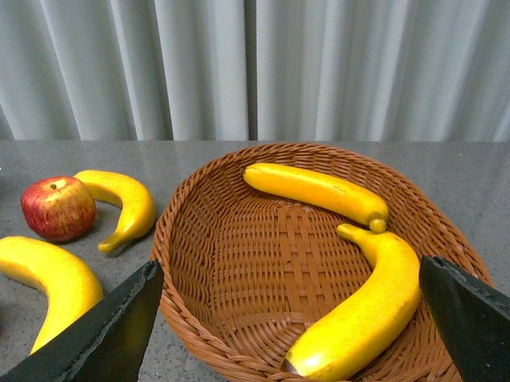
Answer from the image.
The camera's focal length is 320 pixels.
Should a person facing the camera turn left to look at the curved banana near (366, 319)? -> yes
Swiping the straight banana near (315, 192) toward the gripper: left or right, from the camera's view? -> left
Would an on-camera flash light the curved banana near (366, 319) less strongly than the straight banana near (315, 192)? -> no
Sideways bump of the curved banana near (366, 319) with the gripper: leading edge is left or right, camera view? -> right
If a grayscale depth render shows close things white and distant things black, which would be blacker, the curved banana near (366, 319) or the straight banana near (315, 192)? -> the straight banana
